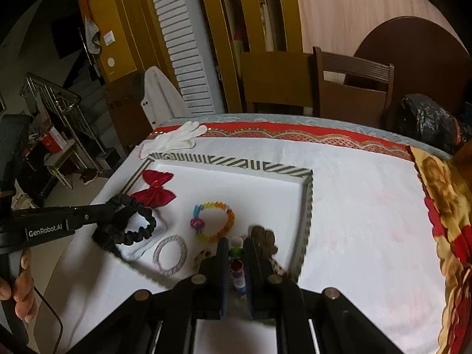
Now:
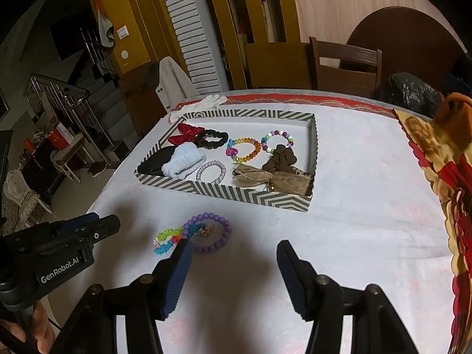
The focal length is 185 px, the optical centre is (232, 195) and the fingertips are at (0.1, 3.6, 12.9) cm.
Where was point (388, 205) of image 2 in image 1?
[385, 307]
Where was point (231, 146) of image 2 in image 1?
[197, 213]
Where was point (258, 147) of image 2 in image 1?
[231, 219]
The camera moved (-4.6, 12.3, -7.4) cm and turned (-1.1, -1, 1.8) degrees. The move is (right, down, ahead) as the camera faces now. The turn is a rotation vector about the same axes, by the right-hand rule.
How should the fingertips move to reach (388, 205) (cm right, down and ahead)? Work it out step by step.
Same point in image 1: (385, 307)
Lens distortion: too large to triangulate
Depth ~ 22.0 cm
Right of the camera ~ 25.4 cm
Down from the camera ~ 1.6 cm
Offset = (right, down, depth) - fingertips = (25.4, 1.6, 22.0) - (0.1, 3.6, 12.9) = (25.3, -2.0, 9.1) cm
Between the fingers? no
